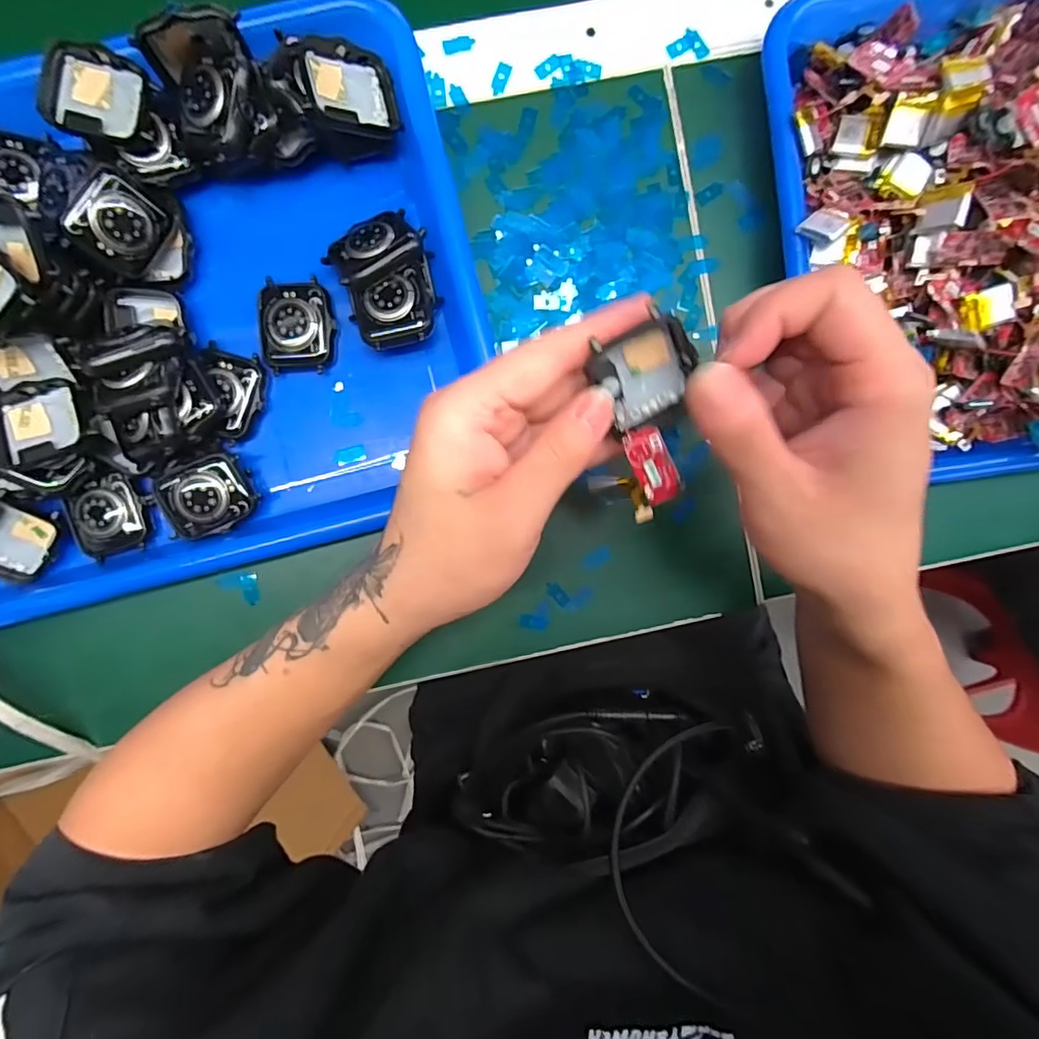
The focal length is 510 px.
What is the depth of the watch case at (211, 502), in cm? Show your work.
Opposite edges: (166, 517), (246, 475)
Actual size ≈ 4.7 cm
Size in the image = √((246 − 166)² + (517 − 475)²) = 90 px
Distance from the camera = focal length × actual size ÷ size in the image = 510 × 4.7 ÷ 90 = 26.6 cm
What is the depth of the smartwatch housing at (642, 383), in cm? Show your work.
Opposite edges: (589, 384), (687, 335)
Actual size ≈ 4.1 cm
Size in the image = √((687 − 589)² + (384 − 335)²) = 110 px
Distance from the camera = focal length × actual size ÷ size in the image = 510 × 4.1 ÷ 110 = 19.0 cm
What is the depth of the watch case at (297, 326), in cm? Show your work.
Opposite edges: (297, 283), (297, 371)
Actual size ≈ 4.6 cm
Size in the image = 371 − 283 = 88 px
Distance from the camera = focal length × actual size ÷ size in the image = 510 × 4.6 ÷ 88 = 26.7 cm
